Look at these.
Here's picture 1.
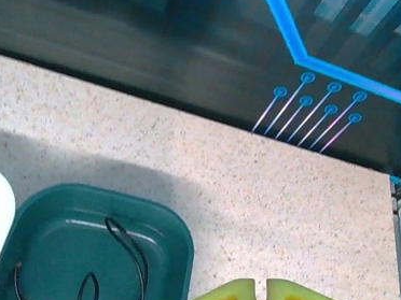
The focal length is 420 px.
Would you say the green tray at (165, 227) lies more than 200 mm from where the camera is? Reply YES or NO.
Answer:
YES.
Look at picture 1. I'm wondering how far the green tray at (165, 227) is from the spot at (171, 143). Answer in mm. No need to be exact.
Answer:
About 132 mm, straight-line.
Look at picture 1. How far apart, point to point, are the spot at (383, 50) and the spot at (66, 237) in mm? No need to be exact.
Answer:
My estimate is 389 mm.
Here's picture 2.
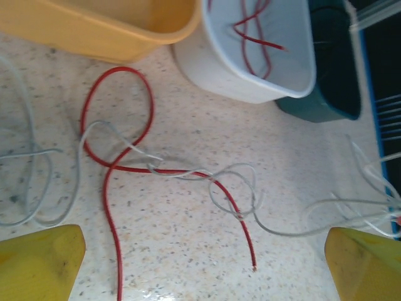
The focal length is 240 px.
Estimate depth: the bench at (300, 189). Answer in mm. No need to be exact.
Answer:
347 mm.
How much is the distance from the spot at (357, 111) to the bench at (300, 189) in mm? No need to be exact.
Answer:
I'd say 152 mm.
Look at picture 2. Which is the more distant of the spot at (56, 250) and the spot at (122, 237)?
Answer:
The spot at (122, 237) is further.
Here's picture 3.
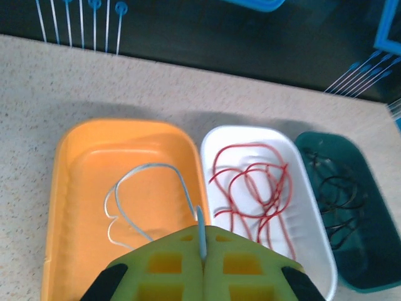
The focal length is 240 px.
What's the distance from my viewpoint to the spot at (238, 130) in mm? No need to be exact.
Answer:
The spot at (238, 130) sits about 366 mm away.
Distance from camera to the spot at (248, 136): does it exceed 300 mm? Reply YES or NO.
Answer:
YES.
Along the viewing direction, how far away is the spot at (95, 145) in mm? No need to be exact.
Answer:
The camera is 318 mm from the spot at (95, 145).
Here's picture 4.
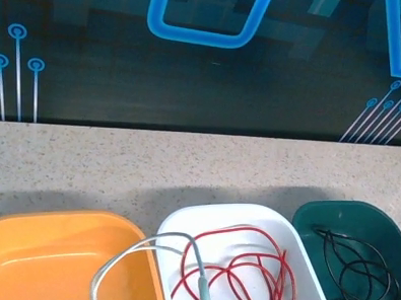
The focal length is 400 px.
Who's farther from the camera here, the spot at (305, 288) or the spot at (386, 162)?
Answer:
The spot at (386, 162), by depth.
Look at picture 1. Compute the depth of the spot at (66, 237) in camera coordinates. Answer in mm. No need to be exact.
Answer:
It's 451 mm away.
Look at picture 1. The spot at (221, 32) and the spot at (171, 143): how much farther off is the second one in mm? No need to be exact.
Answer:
My estimate is 86 mm.
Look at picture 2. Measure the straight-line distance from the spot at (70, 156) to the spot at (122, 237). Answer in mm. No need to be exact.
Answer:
My estimate is 70 mm.
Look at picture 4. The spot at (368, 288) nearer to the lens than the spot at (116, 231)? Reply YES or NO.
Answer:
NO.
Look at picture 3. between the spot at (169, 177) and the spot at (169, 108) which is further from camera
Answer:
The spot at (169, 108) is more distant.
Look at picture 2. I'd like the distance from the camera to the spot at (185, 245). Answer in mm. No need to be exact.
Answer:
The depth is 213 mm.
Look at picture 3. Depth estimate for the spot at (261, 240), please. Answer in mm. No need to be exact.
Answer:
Roughly 361 mm from the viewpoint.
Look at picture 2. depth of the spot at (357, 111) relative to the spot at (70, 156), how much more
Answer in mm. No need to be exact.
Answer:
Roughly 200 mm farther from the camera.
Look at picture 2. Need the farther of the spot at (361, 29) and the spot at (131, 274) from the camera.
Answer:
Probably the spot at (361, 29).
